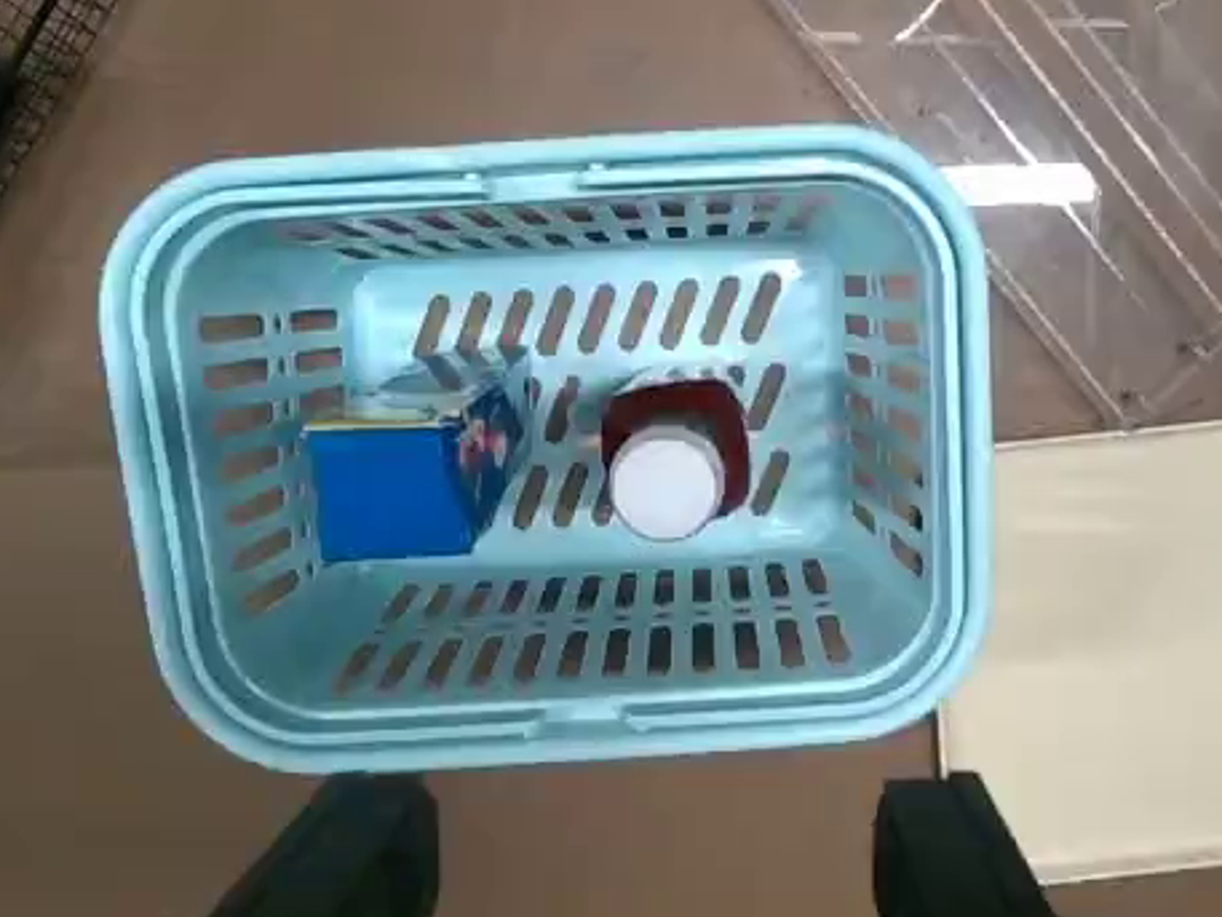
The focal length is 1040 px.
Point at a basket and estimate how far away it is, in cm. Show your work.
Pixel: (560, 728)
Opposite edges: (124, 477), (989, 424)
Size in the image = √((989 - 124)² + (477 - 424)²) = 867 px
Physical size ≈ 32.0 cm
Distance = focal length × physical size / size in the image = 1040 × 32.0 / 867 = 38.4 cm
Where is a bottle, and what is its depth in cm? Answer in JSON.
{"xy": [672, 482], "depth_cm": 36.0}
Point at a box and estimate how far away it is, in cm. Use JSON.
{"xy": [399, 493], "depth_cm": 37.5}
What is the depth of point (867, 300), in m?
0.483
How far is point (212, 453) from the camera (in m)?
0.411
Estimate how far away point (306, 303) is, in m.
0.490
